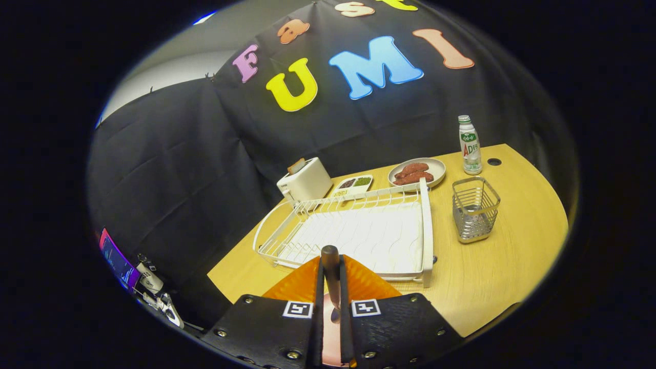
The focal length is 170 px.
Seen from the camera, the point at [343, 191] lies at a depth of 25in.
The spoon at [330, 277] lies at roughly 5in from the camera.
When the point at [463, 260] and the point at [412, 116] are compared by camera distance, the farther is the point at [412, 116].
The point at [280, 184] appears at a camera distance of 24in.
